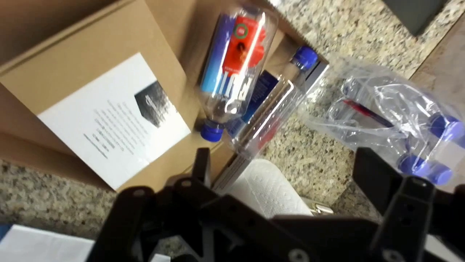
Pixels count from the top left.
I want to know how far the blue cap located at 306,55 is from the camera.
1) 37.8 centimetres 2) 67.3 centimetres
1) 37.8 centimetres
Looking at the picture, what's the actual width of the blue cap located at 306,55?
1) 3.1 centimetres 2) 2.0 centimetres
1) 3.1 centimetres
